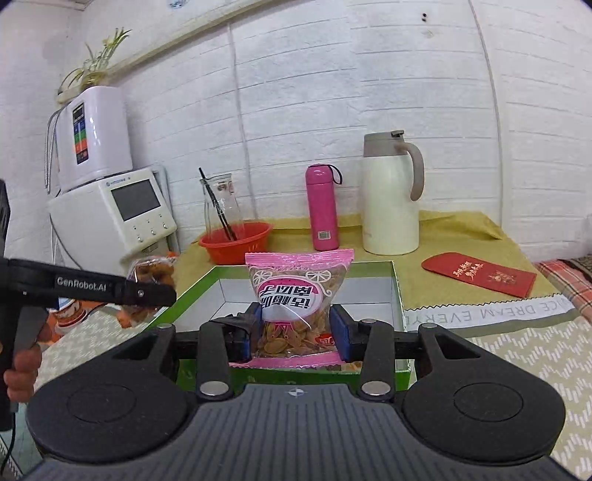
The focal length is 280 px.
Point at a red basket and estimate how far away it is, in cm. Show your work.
Pixel: (222, 252)
Edges: (208, 252), (267, 237)
Span in the image = sqrt((267 - 208)^2 + (252 - 237)^2) = 61 px
True span ≈ 14.4 cm
Depth = focal length * true span / span in the image = 280 * 14.4 / 61 = 66.1 cm
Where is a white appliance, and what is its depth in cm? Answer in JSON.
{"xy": [114, 221], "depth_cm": 60.7}
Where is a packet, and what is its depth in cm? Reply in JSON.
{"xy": [295, 288], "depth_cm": 15.4}
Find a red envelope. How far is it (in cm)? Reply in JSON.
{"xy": [473, 271], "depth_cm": 42.1}
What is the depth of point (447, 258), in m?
0.484
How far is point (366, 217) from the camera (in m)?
0.594
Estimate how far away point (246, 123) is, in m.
0.683
